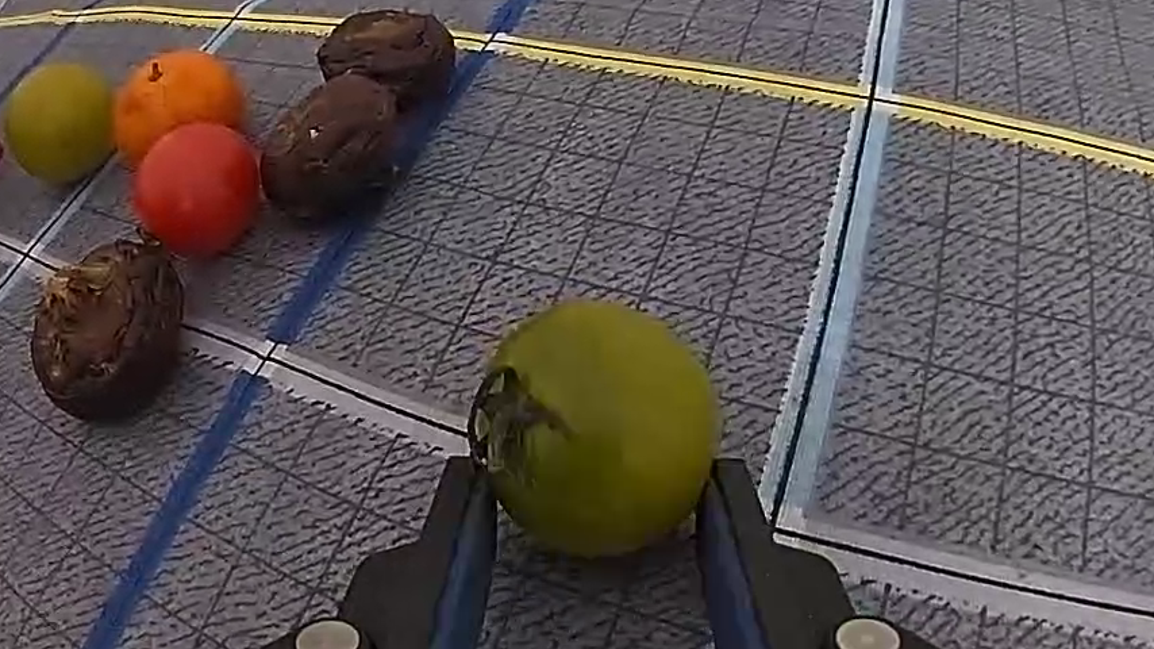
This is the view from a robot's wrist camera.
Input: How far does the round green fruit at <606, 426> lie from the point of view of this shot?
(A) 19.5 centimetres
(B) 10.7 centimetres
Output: B
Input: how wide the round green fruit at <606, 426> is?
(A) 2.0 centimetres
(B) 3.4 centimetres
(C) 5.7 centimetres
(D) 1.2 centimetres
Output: B
